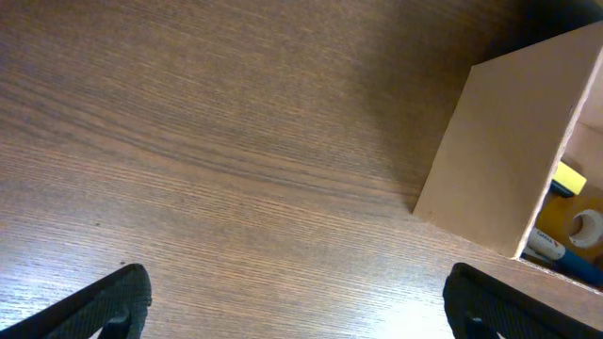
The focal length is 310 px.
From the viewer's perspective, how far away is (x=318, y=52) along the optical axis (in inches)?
9.16

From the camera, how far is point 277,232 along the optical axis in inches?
9.42

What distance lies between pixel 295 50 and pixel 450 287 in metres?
0.193

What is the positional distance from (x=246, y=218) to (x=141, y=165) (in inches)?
3.36

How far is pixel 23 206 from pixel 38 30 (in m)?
0.122

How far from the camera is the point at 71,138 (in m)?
0.213

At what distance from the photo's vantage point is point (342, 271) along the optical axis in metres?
0.250

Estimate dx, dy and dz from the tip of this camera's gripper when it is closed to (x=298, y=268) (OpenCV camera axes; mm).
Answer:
(-3, 45, 149)

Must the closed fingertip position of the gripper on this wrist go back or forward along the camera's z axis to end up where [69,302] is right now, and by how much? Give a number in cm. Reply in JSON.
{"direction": "back", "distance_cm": 2.8}

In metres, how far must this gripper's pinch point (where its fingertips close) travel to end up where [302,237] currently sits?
0.149

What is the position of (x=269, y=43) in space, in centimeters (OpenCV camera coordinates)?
(-2.4, -9.4, 22.7)

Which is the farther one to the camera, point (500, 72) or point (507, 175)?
point (500, 72)

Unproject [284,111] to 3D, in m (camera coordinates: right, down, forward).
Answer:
(-0.014, -0.045, 0.233)

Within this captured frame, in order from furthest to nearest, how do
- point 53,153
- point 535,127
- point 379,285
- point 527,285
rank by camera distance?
point 527,285 → point 379,285 → point 53,153 → point 535,127

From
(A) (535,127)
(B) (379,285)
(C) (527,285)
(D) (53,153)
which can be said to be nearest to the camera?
(A) (535,127)

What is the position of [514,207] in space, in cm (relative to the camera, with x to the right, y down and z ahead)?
(11.5, 2.0, 16.4)

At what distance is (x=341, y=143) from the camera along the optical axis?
9.48 inches

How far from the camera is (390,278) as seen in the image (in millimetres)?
256

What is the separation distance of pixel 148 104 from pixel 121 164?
0.047 metres

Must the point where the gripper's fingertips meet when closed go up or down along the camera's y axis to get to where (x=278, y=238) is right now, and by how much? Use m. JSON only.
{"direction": "down", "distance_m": 0.020}

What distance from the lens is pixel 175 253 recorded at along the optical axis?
0.230 m

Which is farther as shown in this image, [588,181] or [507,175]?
[588,181]

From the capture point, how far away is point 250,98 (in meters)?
0.228

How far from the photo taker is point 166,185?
225 mm

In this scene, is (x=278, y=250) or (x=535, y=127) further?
(x=278, y=250)

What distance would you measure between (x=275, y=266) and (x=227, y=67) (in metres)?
0.156

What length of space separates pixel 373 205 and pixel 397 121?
7.0 centimetres
